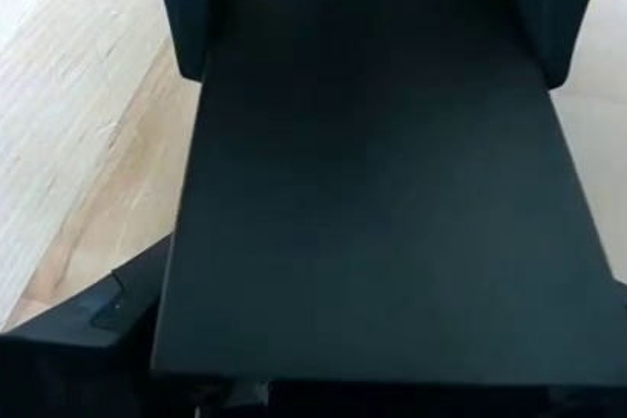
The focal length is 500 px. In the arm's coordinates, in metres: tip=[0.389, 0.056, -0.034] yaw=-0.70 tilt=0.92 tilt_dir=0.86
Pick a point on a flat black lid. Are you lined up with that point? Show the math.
Flat black lid: pixel (385, 175)
Where the gripper would land if lowered vertically: (342, 233)
Offset right in the image ≈ 0.002 m
Offset up in the image ≈ -0.010 m (measured in the arm's xy plane; from this camera angle, the point appears above the landing spot)
Image right, in the arm's axes = (cos(yaw), sin(yaw)) = (cos(-0.70), sin(-0.70)) = (0.765, -0.644)
Image up, in the arm's axes = (-sin(yaw), cos(yaw)) = (0.644, 0.765)
Move = offset right × image right + offset up × image up = 0.002 × (0.765, -0.644) + (-0.010) × (0.644, 0.765) = (-0.005, -0.009) m
New position = tip + move = (0.389, 0.056) + (-0.005, -0.009) = (0.384, 0.047) m
Length of the move = √((-0.005)² + (-0.009)²) = 0.010 m
Lined up (within 0.02 m)? 0.010 < 0.02, so yes
